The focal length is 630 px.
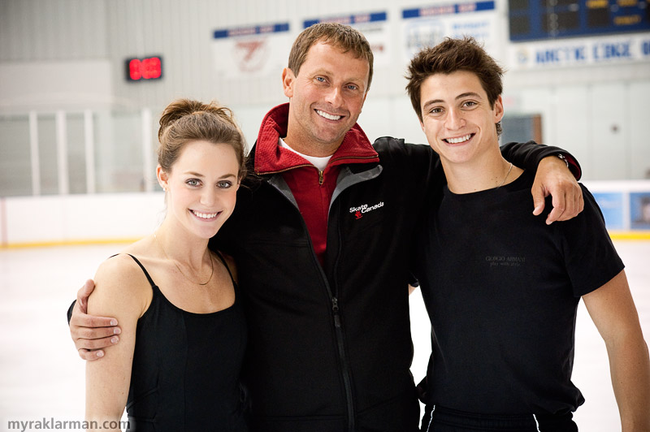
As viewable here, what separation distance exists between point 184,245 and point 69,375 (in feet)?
10.8

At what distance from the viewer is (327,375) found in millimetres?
2047

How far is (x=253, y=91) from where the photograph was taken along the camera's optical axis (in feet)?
48.8

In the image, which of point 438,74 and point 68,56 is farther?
point 68,56

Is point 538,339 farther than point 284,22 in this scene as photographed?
No

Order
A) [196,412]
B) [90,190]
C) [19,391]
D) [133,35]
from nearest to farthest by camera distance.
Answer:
[196,412]
[19,391]
[90,190]
[133,35]

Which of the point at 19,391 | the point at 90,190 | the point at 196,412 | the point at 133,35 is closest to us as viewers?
the point at 196,412

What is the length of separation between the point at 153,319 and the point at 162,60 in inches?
566

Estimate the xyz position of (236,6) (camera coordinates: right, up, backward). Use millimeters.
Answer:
(-2117, 4978, -14969)

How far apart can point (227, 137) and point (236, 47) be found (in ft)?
44.3

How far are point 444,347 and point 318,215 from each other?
2.04 ft

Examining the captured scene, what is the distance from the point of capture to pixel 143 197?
12930 millimetres

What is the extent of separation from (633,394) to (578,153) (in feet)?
39.4

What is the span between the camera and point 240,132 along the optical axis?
213cm

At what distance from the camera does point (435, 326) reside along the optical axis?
2164 millimetres

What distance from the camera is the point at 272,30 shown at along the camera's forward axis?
48.1 feet

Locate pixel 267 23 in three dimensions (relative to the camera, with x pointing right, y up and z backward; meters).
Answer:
(-1.34, 4.52, -14.73)

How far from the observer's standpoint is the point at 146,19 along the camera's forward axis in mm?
15469

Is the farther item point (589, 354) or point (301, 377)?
point (589, 354)

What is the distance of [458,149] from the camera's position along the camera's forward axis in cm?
208

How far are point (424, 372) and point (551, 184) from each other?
2857mm

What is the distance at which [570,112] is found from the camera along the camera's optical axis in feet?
42.5

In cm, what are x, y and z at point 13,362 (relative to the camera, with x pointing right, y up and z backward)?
(-255, -120, -514)
